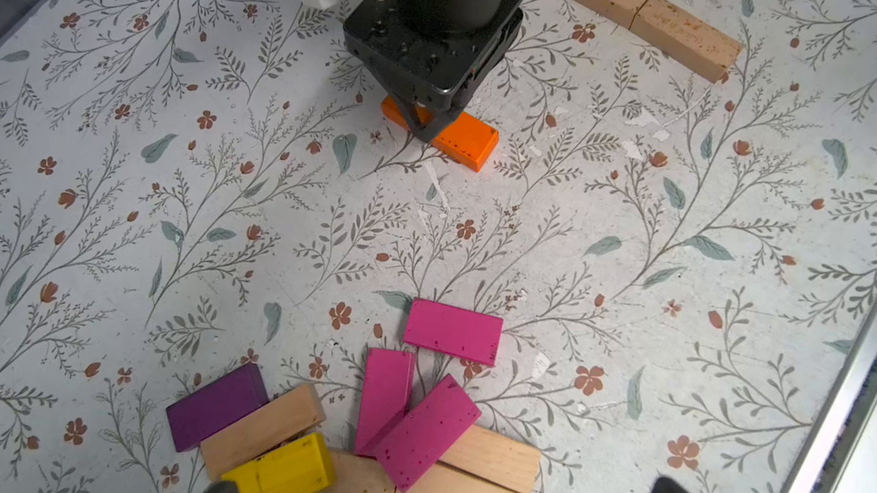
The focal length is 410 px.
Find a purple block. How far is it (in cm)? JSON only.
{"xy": [234, 396], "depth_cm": 26.4}
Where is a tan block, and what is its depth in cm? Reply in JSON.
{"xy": [291, 414], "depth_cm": 25.8}
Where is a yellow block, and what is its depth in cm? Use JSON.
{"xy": [291, 473], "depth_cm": 23.3}
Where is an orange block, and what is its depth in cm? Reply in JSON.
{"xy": [467, 141], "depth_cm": 29.4}
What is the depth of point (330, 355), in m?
0.278
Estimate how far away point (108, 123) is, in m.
0.352
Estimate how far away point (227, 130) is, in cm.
33.6
